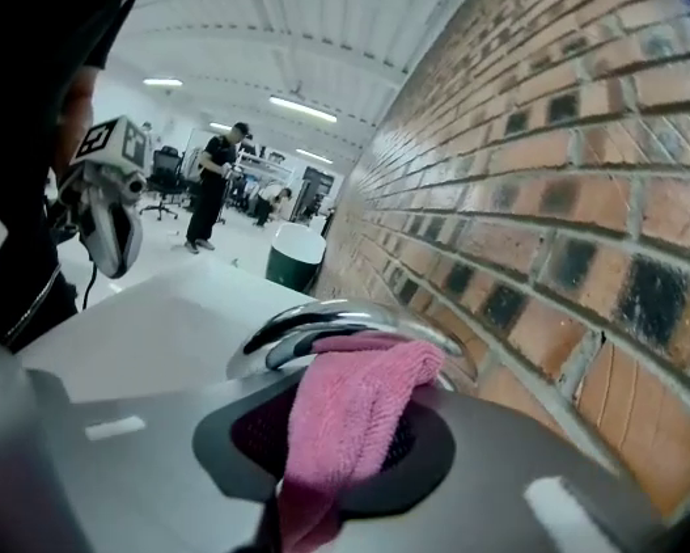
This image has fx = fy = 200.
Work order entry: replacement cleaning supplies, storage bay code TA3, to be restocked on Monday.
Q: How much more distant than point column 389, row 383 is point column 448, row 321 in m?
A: 0.17m
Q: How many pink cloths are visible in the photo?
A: There is one pink cloth visible.
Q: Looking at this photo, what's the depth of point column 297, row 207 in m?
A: 3.87m
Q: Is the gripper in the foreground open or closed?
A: Closed on an item.
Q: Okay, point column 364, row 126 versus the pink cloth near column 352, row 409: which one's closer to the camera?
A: the pink cloth near column 352, row 409
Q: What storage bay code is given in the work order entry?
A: The storage bay code is TA3.
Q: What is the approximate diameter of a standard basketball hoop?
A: A standard basketball hoop is approximately 46 centimetres (18 inches) in diameter.
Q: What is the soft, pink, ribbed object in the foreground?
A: A cloth.
